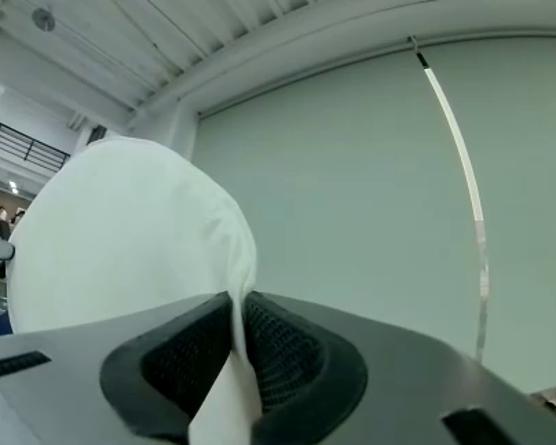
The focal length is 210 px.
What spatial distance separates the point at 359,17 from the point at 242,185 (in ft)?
4.06

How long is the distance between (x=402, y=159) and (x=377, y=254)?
433mm

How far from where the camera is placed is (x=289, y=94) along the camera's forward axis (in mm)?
1233

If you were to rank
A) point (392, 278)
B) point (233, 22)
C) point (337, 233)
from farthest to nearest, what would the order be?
1. point (233, 22)
2. point (337, 233)
3. point (392, 278)

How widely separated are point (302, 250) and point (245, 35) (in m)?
1.54

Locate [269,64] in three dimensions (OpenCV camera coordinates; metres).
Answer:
(-0.026, -1.081, 1.188)

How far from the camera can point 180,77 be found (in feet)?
4.73

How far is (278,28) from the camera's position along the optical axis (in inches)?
40.07

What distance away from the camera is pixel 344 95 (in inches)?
41.54

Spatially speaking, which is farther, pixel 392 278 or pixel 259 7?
pixel 259 7

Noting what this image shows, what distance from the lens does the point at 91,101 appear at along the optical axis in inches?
56.31

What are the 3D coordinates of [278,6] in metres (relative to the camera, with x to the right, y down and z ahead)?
(0.072, -1.417, 0.959)

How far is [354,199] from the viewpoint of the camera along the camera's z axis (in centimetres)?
92.8

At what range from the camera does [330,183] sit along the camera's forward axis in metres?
0.99

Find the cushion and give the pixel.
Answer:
(132, 247)

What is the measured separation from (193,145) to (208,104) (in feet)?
1.29

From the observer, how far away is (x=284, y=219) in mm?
1056
